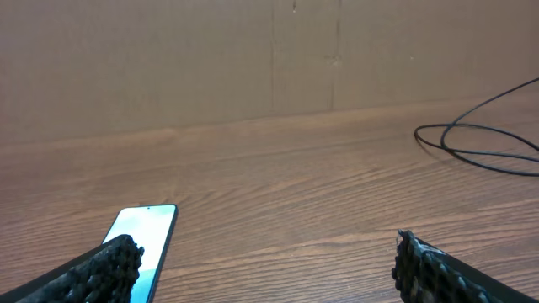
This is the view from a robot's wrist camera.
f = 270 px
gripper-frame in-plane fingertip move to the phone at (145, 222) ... left by 15.5 centimeters, then down by 15.6 centimeters
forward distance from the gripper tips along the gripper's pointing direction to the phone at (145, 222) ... 19.4 centimeters
